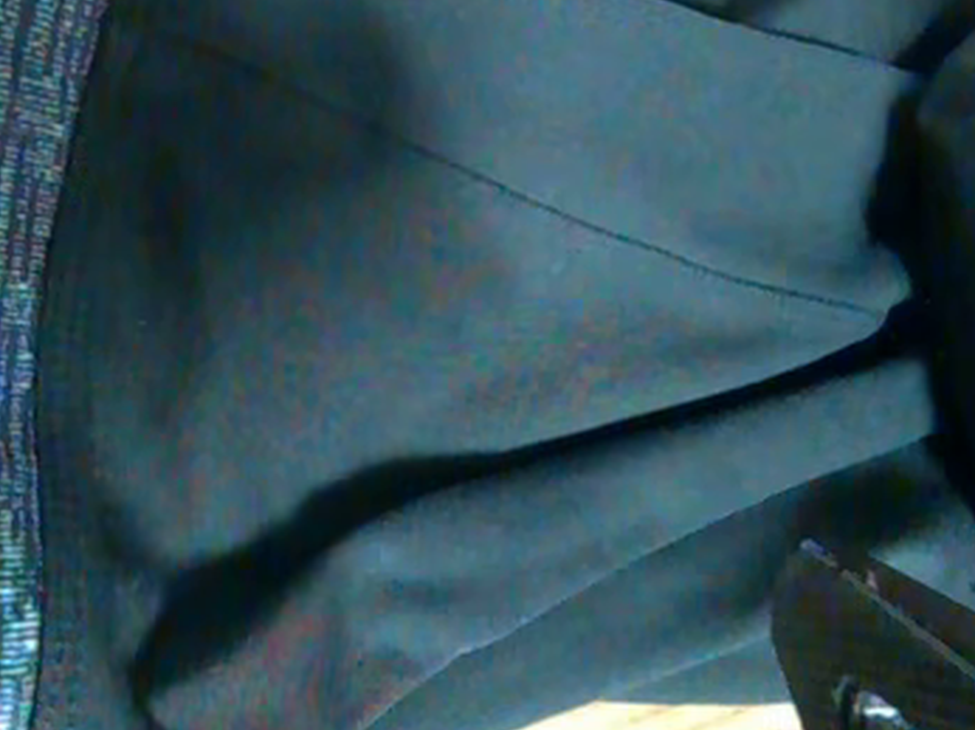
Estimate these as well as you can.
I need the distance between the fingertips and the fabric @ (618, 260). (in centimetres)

Approximately 11.9 cm

